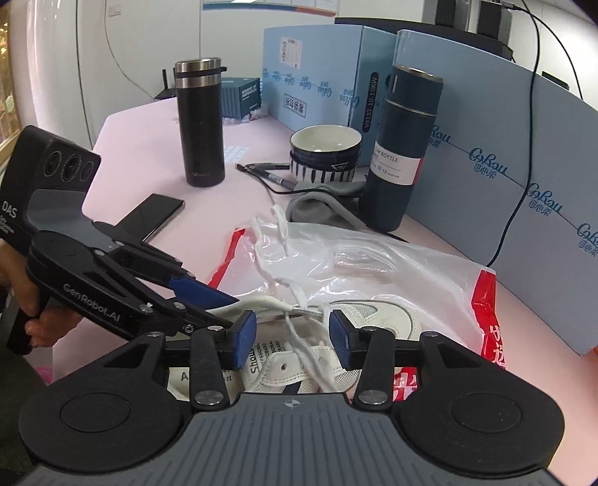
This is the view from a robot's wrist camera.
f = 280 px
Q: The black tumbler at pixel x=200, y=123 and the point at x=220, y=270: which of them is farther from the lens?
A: black tumbler at pixel x=200, y=123
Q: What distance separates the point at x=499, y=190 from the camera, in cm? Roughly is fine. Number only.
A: 28
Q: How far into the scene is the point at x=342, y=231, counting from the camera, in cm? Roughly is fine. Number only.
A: 31
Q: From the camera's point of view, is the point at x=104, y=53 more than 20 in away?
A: Yes.
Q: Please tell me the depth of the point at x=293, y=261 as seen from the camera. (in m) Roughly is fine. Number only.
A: 0.31
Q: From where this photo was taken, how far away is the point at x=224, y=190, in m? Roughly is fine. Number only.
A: 0.44
